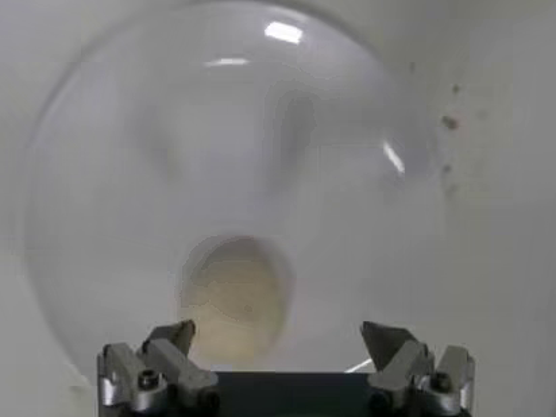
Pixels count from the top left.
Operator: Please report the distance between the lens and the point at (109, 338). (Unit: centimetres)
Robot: 32.4 cm
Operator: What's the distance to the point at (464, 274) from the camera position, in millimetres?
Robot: 389 mm
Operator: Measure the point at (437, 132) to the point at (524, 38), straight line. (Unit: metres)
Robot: 0.118 m
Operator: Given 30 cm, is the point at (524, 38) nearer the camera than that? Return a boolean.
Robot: False
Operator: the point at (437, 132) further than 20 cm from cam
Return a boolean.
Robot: True
